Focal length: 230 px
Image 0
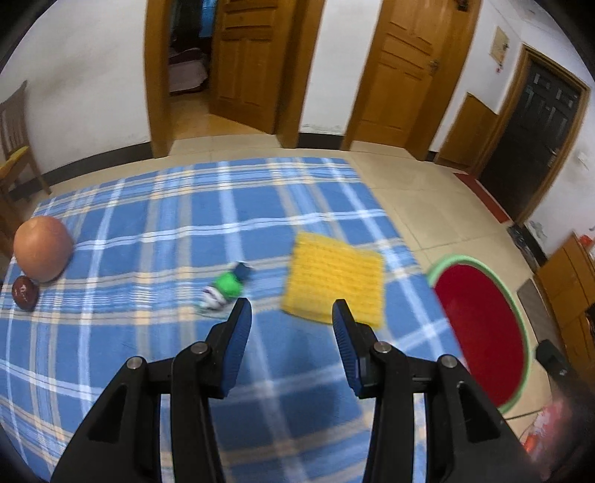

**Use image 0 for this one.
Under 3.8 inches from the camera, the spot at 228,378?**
Yep.

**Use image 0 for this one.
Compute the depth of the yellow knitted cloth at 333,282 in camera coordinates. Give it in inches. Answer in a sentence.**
The yellow knitted cloth at 333,282 sits about 7.0 inches away.

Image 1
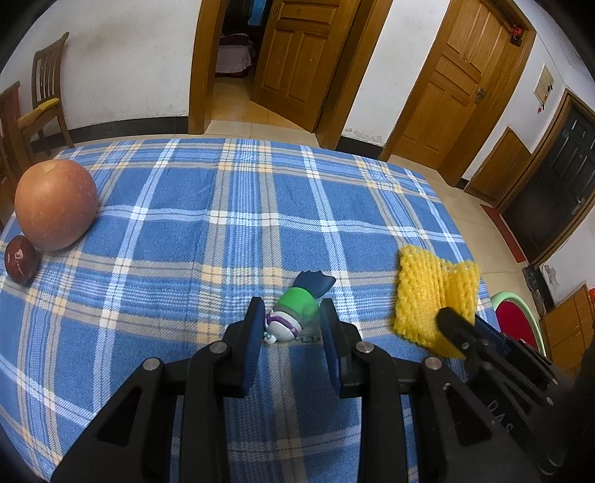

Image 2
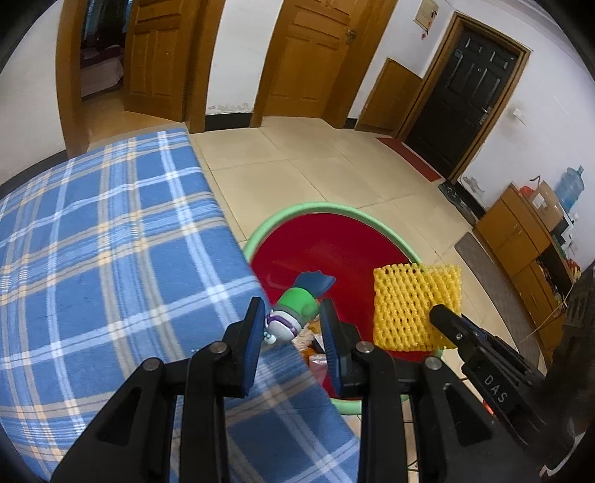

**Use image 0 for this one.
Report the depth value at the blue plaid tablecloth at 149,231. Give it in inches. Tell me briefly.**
7.8 inches or so.

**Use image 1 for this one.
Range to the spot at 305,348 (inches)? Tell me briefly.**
Somewhere near 4.7 inches.

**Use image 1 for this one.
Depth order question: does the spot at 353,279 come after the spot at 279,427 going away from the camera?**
Yep.

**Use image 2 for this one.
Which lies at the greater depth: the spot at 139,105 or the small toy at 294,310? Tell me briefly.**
Looks like the spot at 139,105.

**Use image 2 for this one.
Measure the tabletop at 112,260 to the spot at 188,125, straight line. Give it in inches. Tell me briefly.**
Close to 60.1 inches.

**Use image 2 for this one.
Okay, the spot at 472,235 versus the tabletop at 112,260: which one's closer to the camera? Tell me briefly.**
Should be the tabletop at 112,260.

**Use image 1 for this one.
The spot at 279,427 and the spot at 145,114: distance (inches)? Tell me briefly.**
About 63.4 inches, straight-line.

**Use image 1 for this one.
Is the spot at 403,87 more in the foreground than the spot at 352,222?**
Nope.

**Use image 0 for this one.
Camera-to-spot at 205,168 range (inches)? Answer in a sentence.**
That's 10.8 inches.

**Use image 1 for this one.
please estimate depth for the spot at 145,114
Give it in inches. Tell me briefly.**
40.5 inches.

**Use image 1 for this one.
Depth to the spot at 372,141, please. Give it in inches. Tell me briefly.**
Somewhere near 55.6 inches.

